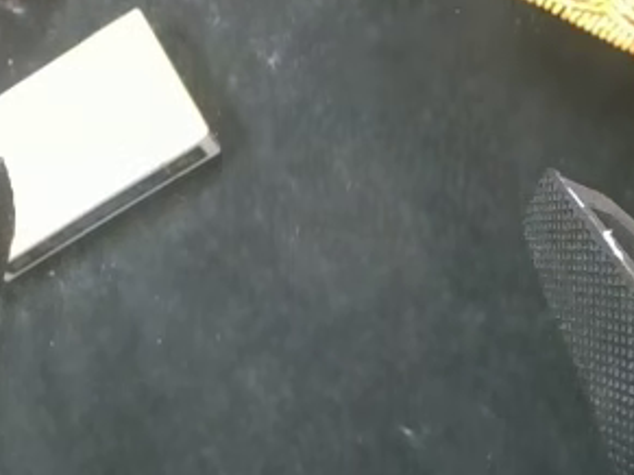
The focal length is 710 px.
Would you say the spot at pixel (x=630, y=373) or the spot at pixel (x=399, y=51) is farther from the camera?

The spot at pixel (x=399, y=51)

how far between the spot at pixel (x=393, y=456) and the spot at pixel (x=630, y=373)

14.0 cm

More than 12 cm between the camera and the spot at pixel (x=347, y=349)? Answer yes or no.

Yes

